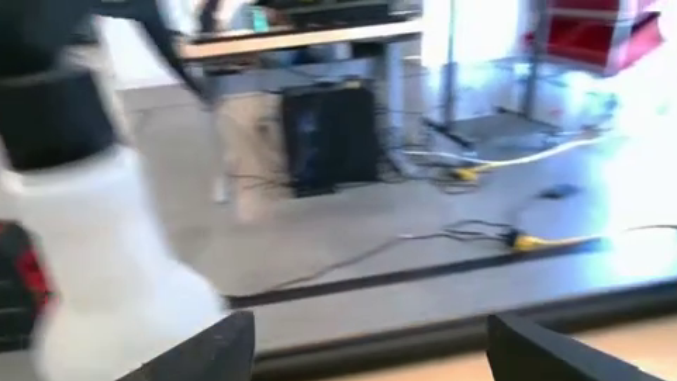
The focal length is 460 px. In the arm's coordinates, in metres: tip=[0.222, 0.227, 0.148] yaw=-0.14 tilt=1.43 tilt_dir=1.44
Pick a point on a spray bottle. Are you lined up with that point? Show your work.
Spray bottle: pixel (96, 267)
Going straight down, the gripper lands: below the image
Error right in the image ≈ -0.079 m
Error up in the image ≈ 0.034 m
Image right, in the arm's axes = (cos(yaw), sin(yaw)) = (cos(-0.14), sin(-0.14)) = (0.990, -0.140)
Image up, in the arm's axes = (-sin(yaw), cos(yaw)) = (0.140, 0.990)
Move = error right × image right + error up × image up = -0.079 × (0.990, -0.140) + 0.034 × (0.140, 0.990) = (-0.073, 0.045) m
Goal = tip + move = (0.222, 0.227) + (-0.073, 0.045) = (0.149, 0.272) m
Length of the move = √((-0.073)² + 0.045²) = 0.086 m
Lined up (within 0.02 m)? 0.086 ≥ 0.02, so no
